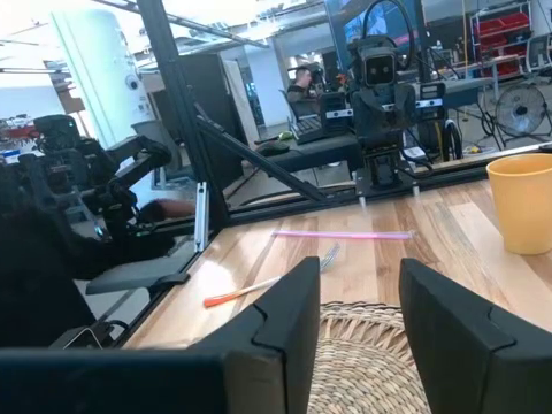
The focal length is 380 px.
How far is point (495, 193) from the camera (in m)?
0.435
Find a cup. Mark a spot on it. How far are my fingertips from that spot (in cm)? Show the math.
Where the fingertips would meet: at (364, 274), depth: about 10.9 cm
Cup: at (524, 176), depth: about 39.4 cm
Forward = object depth - fingertip depth = 39.4 - 10.9 = 28.5 cm
Right of the fingertips: about 19.7 cm
Down from the fingertips: about -5.4 cm
Total distance = sqrt(forward^2 + right^2 + down^2) = sqrt(28.5^2 + 19.7^2 + (-5.4)^2) = 35.1 cm
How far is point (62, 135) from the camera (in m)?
0.737
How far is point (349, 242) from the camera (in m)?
0.584
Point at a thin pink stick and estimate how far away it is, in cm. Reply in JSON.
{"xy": [322, 235], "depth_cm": 63.2}
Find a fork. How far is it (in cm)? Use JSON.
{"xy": [221, 299], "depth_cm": 49.8}
